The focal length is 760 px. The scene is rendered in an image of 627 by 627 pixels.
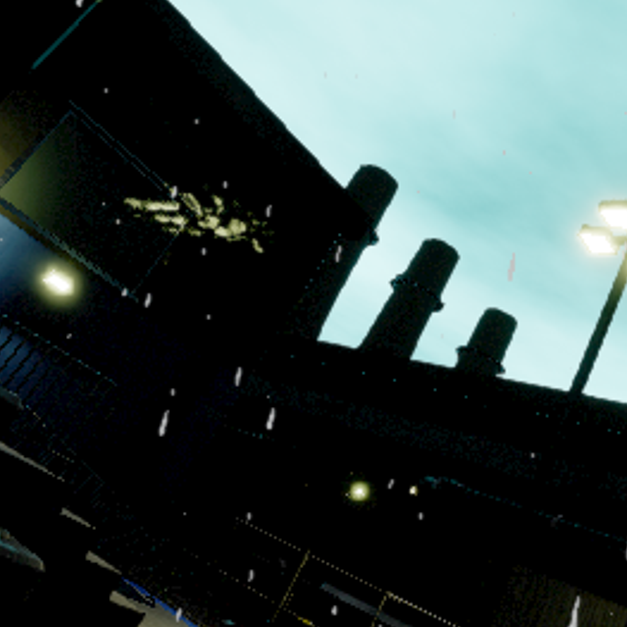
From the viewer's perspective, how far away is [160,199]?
19.6 m

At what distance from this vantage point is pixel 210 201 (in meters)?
20.2

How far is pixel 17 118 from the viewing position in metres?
17.4

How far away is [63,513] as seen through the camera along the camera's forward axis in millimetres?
8497

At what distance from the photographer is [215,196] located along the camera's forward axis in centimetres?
2029

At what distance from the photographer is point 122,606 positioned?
349 inches

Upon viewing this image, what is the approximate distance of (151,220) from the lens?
1953 centimetres

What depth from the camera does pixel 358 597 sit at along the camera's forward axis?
2273 centimetres

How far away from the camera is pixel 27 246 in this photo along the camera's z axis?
17.9 metres
